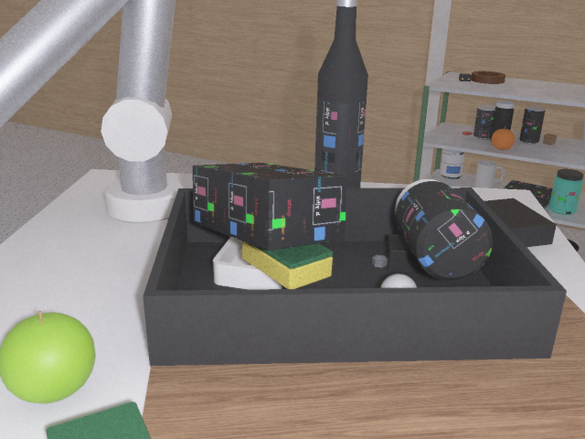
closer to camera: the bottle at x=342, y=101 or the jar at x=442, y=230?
The jar

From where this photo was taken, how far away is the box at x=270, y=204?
554 mm

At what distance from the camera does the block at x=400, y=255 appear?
701 mm

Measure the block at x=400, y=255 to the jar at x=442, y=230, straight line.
108 mm

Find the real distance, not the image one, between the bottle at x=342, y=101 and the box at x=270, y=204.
374 mm

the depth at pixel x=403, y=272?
710 mm

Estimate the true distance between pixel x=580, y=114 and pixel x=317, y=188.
2471 mm

